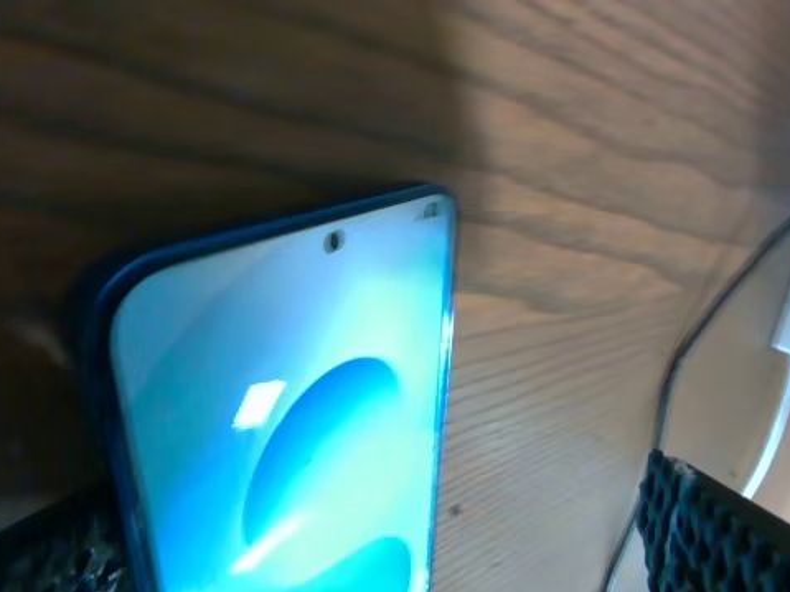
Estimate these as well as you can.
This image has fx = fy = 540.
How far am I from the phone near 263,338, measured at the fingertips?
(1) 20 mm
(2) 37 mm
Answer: 2
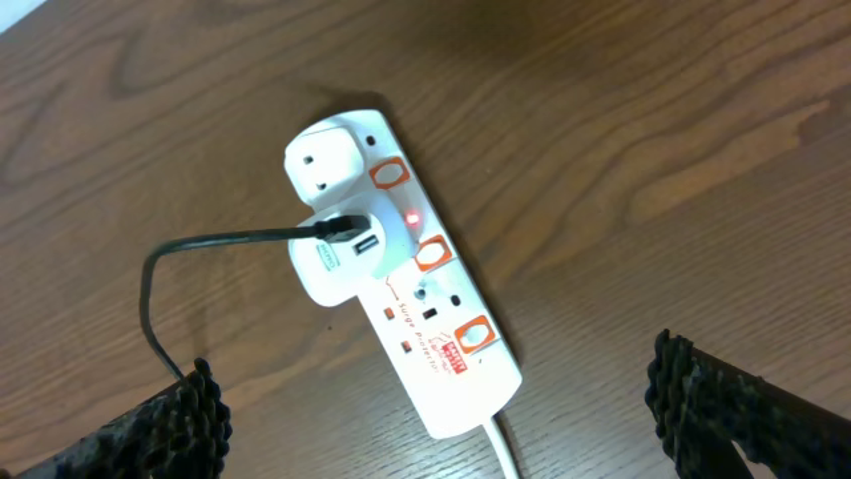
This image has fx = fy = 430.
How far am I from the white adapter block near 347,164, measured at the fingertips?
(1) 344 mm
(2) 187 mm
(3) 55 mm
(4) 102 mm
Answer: 2
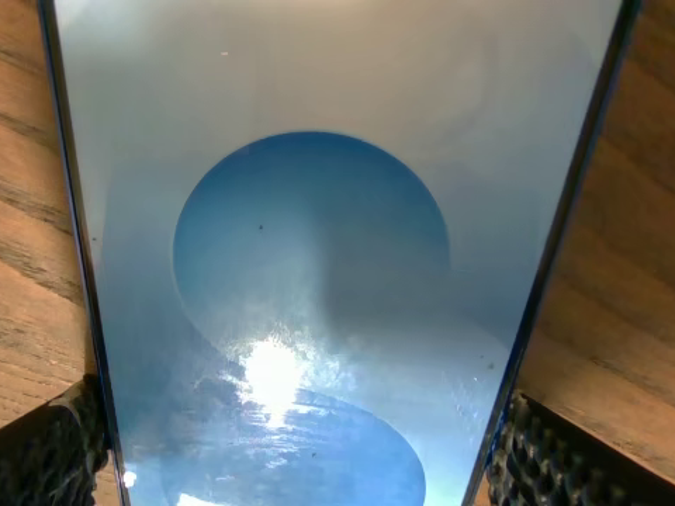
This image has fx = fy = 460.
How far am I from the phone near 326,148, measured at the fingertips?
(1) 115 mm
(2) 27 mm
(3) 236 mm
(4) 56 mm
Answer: 4
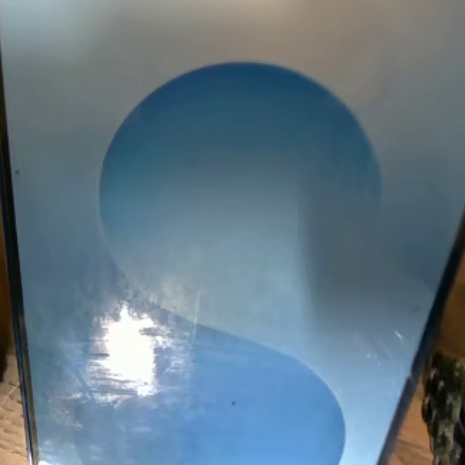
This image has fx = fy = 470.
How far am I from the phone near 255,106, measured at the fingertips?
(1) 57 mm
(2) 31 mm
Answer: 1
